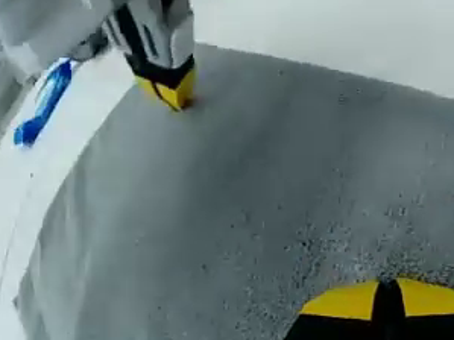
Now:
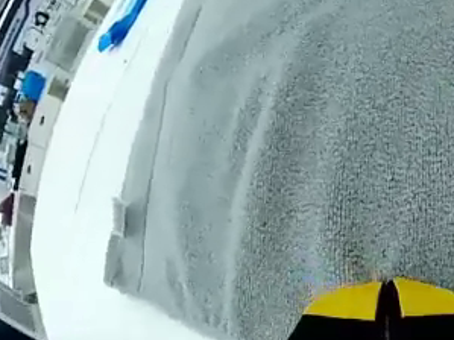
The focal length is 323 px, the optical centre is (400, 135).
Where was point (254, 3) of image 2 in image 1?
[129, 179]
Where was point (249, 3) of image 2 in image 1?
[125, 177]
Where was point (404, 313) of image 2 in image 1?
on the gripper
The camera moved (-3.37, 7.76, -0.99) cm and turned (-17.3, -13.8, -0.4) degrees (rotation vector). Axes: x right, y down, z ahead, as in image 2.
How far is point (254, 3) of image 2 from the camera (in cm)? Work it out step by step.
Match in image 1: (129, 179)
Lens distortion: too large to triangulate
Estimated depth: about 22.3 cm
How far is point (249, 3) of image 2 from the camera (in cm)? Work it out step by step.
Match in image 1: (125, 177)
Lens distortion: too large to triangulate
Estimated depth: about 22.6 cm
